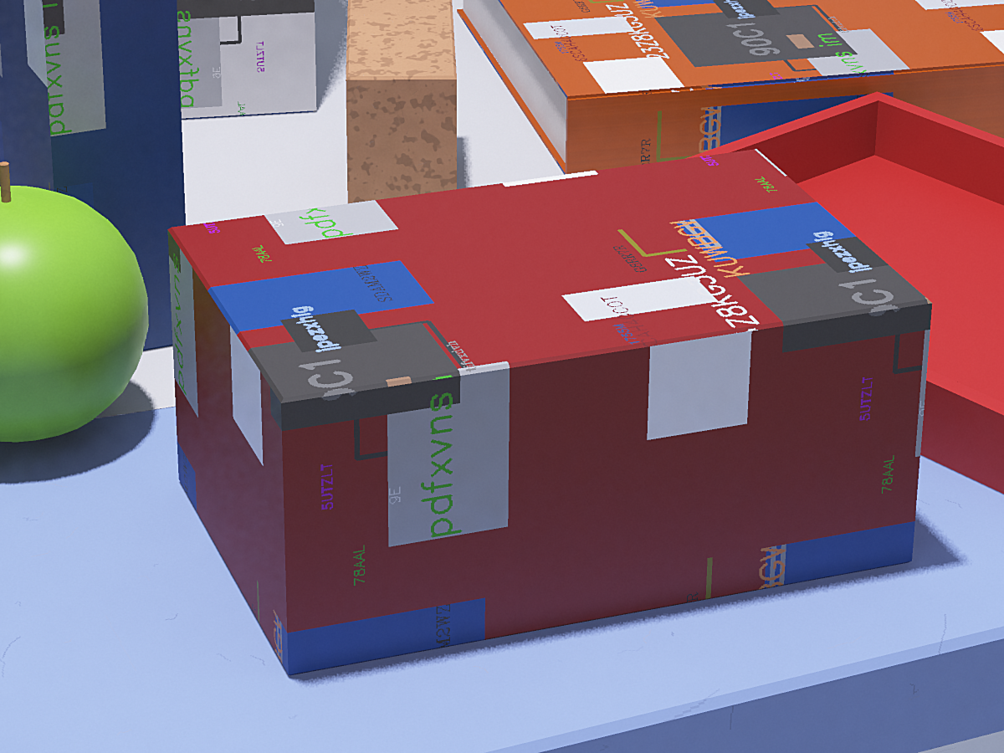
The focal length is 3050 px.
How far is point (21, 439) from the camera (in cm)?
78.0
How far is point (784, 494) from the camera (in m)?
0.72
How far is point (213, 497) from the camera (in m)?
0.74
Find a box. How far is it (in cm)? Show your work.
Pixel: (400, 99)
Edges: (346, 102), (456, 102)
Apparent size = 456 − 346 = 110 px
Real size ≈ 3.2 cm
Distance = focal length × real size / apparent size = 3050 × 3.2 / 110 = 88.7 cm
